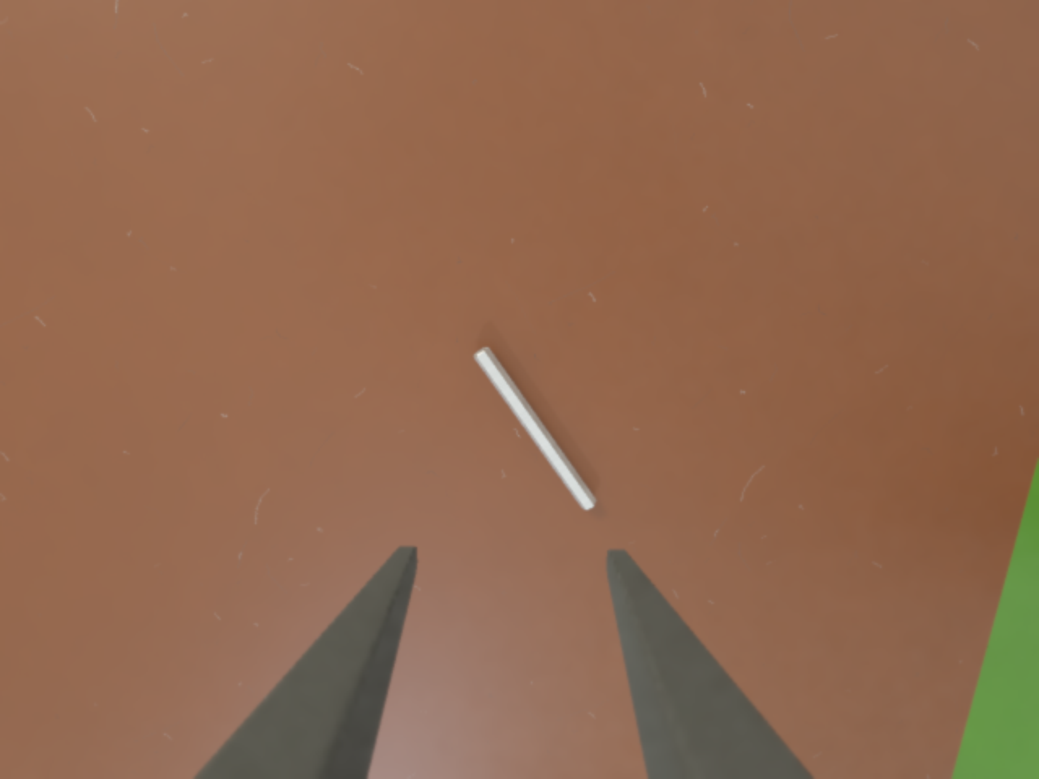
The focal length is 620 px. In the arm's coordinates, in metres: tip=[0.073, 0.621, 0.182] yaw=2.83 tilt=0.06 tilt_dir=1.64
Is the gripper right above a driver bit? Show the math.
Driver bit: pixel (534, 427)
Spot straight below the gripper: (508, 389)
Error right in the image: about 0.008 m
Error up in the image: about -0.013 m
Image right, in the arm's axes = (cos(yaw), sin(yaw)) = (cos(2.83), sin(2.83)) = (-0.952, 0.307)
Image up, in the arm's axes = (-sin(yaw), cos(yaw)) = (-0.307, -0.952)
Move = error right * image right + error up * image up = 0.008 * (-0.952, 0.307) + (-0.013) * (-0.307, -0.952) = (-0.004, 0.015) m
Goal = tip + move = (0.073, 0.621) + (-0.004, 0.015) = (0.069, 0.636) m
Length of the move = sqrt((-0.004)^2 + 0.015^2) = 0.016 m
Lined up (within 0.02 m)? 0.016 < 0.02, so yes
